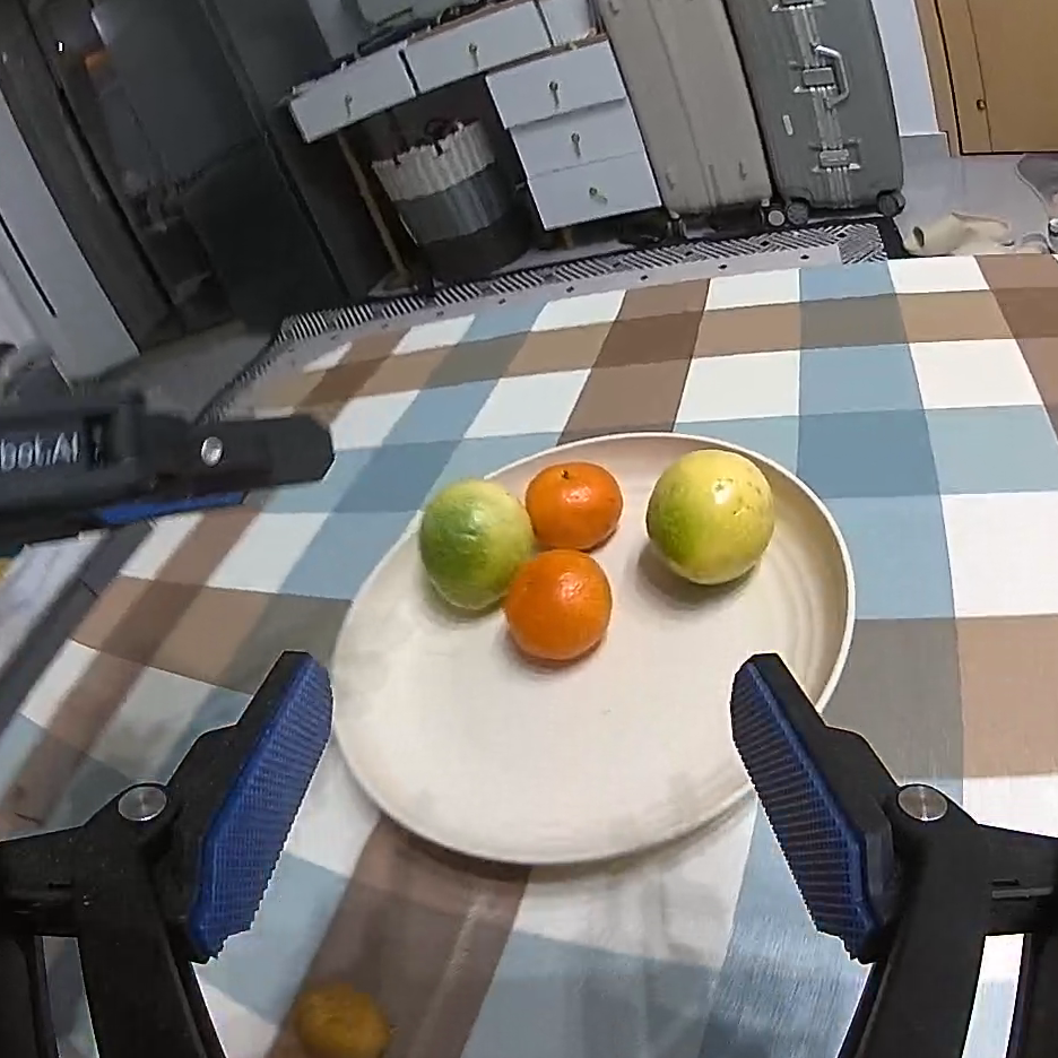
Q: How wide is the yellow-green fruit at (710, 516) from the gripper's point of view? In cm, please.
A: Around 4.9 centimetres, I'd say.
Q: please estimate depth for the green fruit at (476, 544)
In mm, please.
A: I'd say 283 millimetres.
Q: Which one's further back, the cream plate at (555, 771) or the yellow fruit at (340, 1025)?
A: That's the cream plate.
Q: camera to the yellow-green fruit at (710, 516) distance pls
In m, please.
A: I'd say 0.244 metres.
